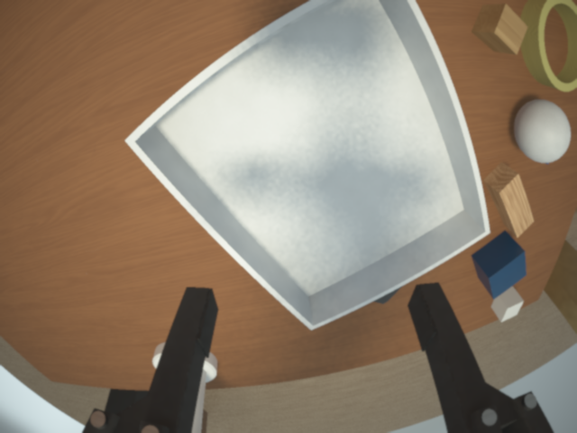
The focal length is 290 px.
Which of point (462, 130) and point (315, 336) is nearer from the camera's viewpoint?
point (462, 130)

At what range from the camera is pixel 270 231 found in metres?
0.24

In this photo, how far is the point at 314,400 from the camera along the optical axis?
2.19m

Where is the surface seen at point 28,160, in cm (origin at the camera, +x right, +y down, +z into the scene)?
(-24.2, -5.2, 18.9)

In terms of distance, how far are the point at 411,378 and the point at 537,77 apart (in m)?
2.69

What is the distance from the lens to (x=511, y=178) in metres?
0.21

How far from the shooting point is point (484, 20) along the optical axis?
0.15 metres

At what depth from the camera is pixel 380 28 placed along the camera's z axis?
0.534ft

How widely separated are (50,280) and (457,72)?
0.48m

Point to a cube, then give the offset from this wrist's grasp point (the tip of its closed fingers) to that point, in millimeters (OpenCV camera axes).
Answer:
[499, 28], offset (141, -161, 44)

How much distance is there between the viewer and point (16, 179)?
0.645 ft

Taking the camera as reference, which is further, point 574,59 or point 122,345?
point 122,345

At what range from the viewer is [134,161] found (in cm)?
20.5

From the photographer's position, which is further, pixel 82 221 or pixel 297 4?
pixel 82 221

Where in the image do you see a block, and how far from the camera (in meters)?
(509, 198), 0.216 meters

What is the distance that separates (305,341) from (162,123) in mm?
293

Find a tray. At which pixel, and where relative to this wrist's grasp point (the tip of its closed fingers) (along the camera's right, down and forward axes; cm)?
[325,155], offset (1.8, -7.3, 11.9)

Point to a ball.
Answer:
[542,131]

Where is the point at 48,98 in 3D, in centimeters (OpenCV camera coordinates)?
(-19.7, -9.6, 16.6)

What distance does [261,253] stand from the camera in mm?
244

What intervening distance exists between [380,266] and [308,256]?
2.77 inches
